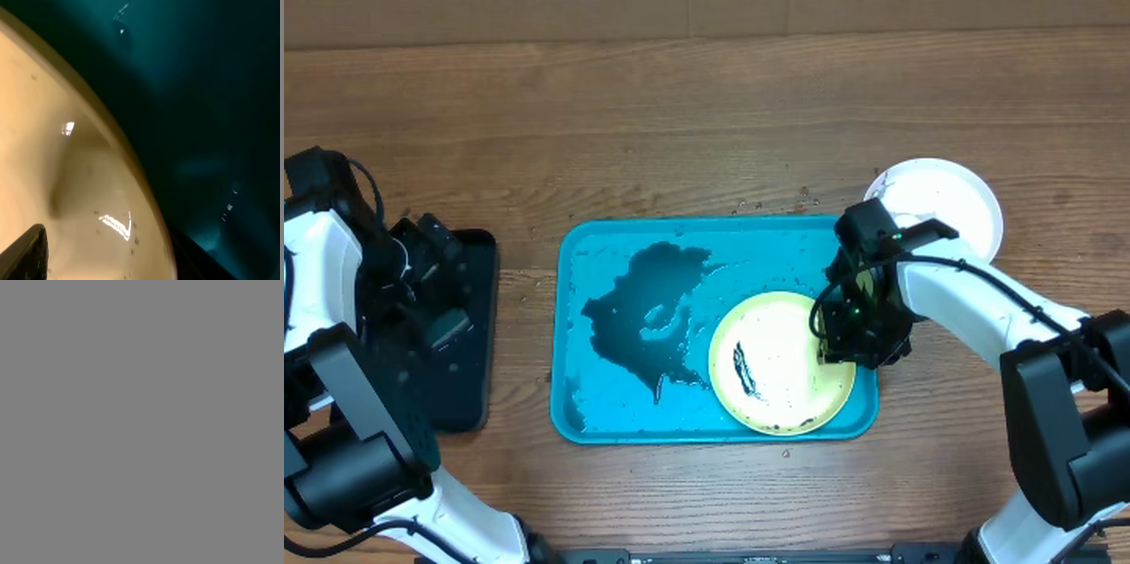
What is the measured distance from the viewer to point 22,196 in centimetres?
10.5

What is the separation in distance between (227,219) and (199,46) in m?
0.056

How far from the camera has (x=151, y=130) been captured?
0.269 feet

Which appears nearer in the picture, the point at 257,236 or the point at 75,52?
the point at 75,52

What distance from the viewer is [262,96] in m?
0.071

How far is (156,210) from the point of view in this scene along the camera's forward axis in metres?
0.092

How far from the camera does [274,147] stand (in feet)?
0.254

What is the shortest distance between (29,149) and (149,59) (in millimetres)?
51

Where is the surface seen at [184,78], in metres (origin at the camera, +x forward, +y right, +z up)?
(0.072, 0.011, 0.015)

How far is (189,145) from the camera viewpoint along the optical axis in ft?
0.271

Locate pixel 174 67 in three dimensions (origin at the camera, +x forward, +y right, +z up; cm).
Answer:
(7.1, 0.8, 1.7)

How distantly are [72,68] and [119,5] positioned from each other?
22 mm

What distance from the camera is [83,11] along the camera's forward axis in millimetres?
67

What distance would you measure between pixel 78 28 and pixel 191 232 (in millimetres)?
73

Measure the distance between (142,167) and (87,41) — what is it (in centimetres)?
4.1

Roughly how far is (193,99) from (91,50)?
0.029 meters

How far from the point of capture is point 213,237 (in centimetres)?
9.9

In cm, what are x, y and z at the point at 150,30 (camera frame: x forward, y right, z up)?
(6.6, 0.2, 2.5)

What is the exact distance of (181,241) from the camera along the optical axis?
0.081 metres

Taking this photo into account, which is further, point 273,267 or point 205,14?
point 273,267
